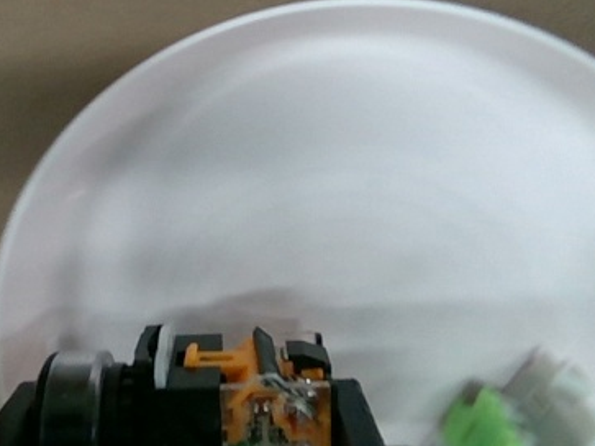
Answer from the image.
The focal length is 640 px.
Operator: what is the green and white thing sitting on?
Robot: a pale round plate
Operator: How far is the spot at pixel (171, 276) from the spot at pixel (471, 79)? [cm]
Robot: Best guess: 8.8 cm.
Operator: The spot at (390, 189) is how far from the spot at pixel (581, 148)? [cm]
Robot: Straight line: 4.4 cm.
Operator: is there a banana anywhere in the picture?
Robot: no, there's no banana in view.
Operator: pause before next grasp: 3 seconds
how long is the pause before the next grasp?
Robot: the pause before the next grasp is 3 seconds.
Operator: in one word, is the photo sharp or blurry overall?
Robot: blurry
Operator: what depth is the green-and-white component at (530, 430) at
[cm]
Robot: The camera is 16.2 cm from the green-and-white component at (530, 430).
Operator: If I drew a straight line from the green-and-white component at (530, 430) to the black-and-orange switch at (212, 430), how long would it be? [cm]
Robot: Just about 7.8 cm.
